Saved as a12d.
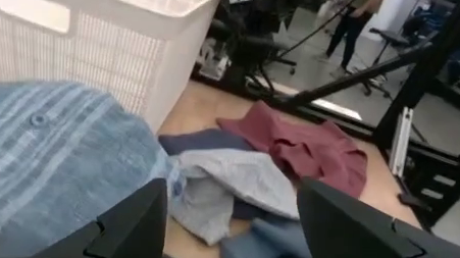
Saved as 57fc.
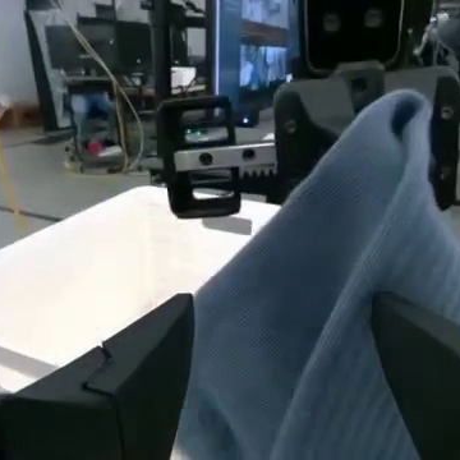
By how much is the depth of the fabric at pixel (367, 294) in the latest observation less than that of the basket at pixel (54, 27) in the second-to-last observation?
23.3 cm

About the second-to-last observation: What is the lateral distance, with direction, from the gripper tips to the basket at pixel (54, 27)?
16.1 cm to the left

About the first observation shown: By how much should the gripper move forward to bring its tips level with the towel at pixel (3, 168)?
Roughly 12.3 cm

